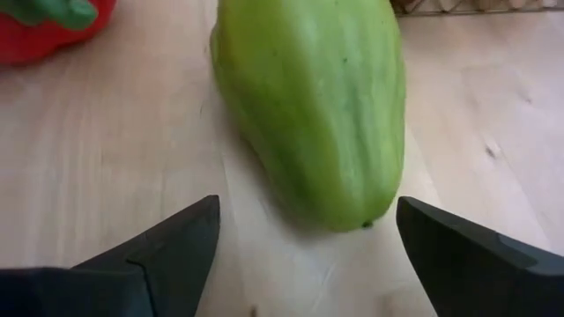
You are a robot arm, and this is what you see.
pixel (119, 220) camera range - 10.3 centimeters.
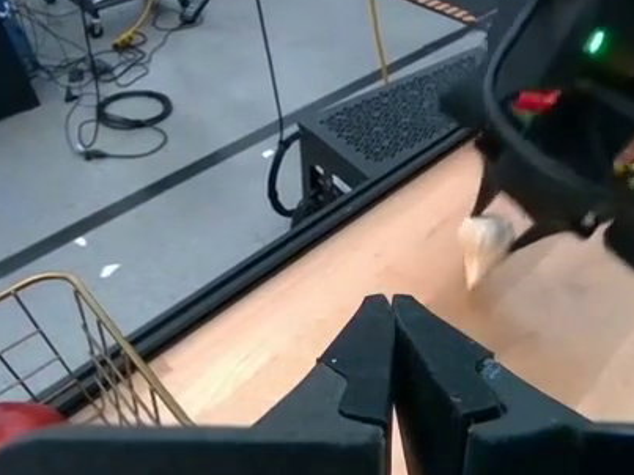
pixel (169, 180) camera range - 187.4 centimeters.
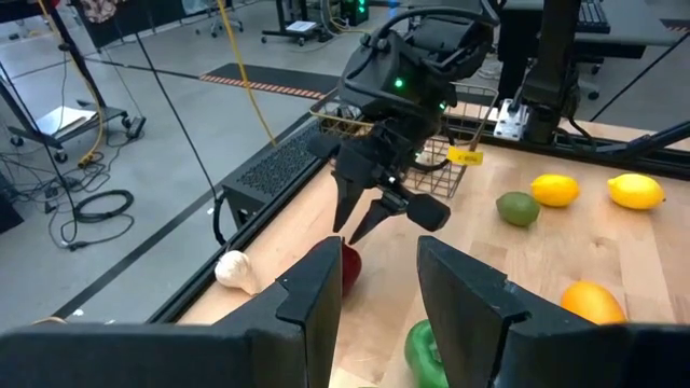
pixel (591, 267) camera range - 46.1 centimeters.
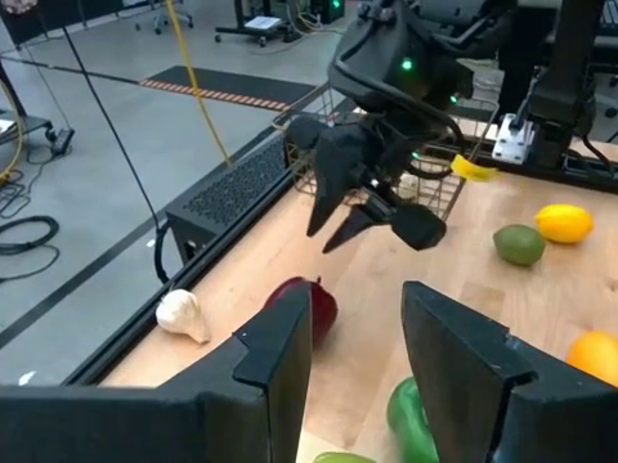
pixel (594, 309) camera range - 46.3 centimeters.
